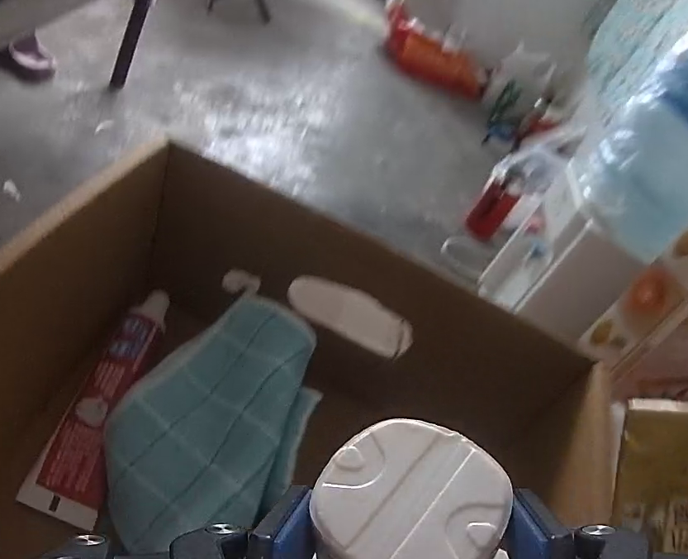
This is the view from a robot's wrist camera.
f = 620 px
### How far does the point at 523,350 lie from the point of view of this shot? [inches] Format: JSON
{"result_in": 13.0}

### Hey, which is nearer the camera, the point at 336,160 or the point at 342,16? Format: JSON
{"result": "point at 336,160"}

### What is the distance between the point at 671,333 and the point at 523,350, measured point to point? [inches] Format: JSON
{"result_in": 20.2}

